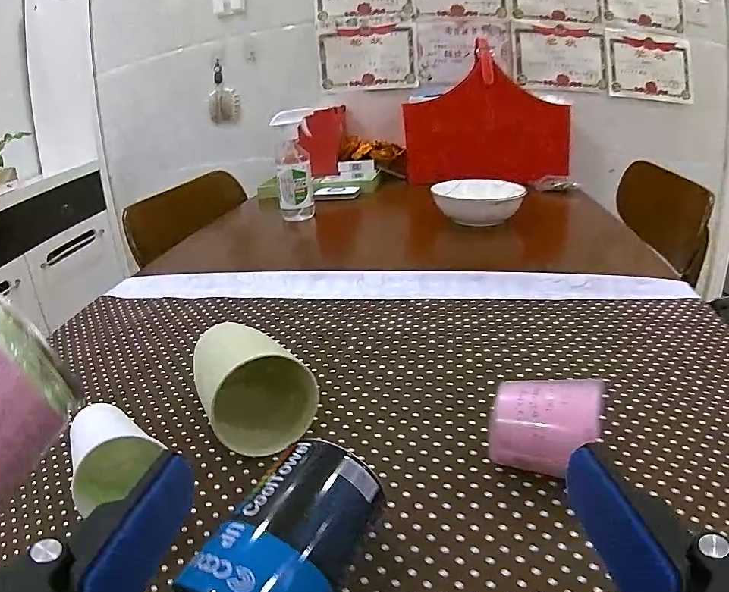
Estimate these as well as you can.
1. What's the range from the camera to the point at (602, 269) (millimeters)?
576 mm
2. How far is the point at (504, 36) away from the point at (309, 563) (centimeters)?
131.5 cm
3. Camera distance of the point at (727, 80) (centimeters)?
99.5 cm
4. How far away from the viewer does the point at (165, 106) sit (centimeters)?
135.1 cm
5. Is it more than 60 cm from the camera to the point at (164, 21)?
yes
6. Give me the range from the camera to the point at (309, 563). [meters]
0.181 m
